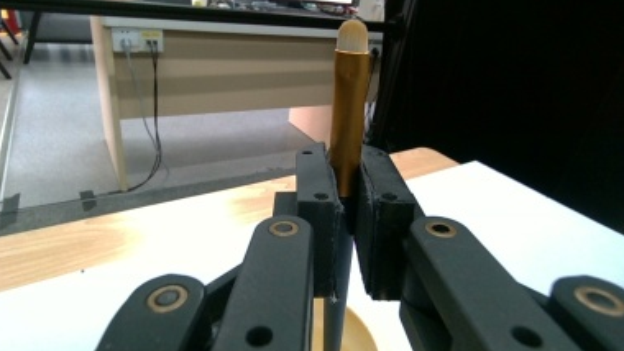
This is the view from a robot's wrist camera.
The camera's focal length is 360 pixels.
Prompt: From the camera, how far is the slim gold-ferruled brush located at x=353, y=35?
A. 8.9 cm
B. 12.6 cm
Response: A

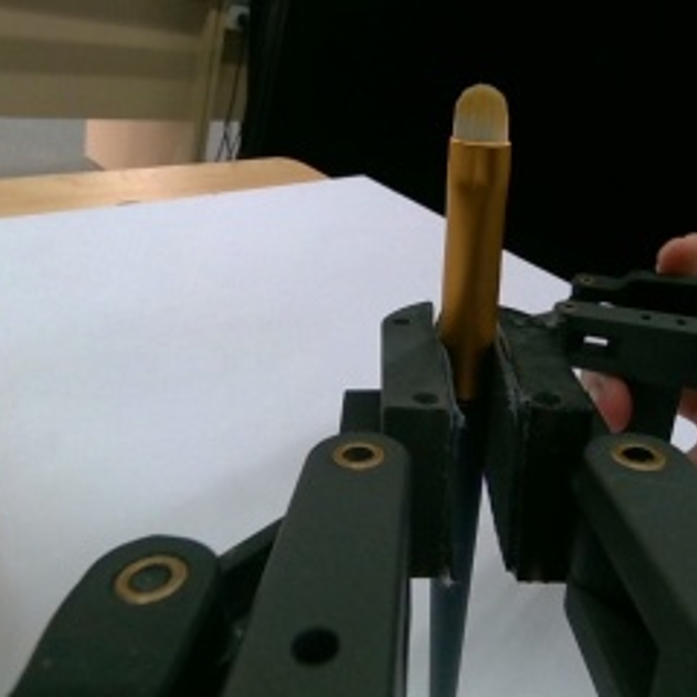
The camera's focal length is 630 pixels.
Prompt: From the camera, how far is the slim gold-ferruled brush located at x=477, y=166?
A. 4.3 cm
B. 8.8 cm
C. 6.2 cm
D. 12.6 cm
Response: B

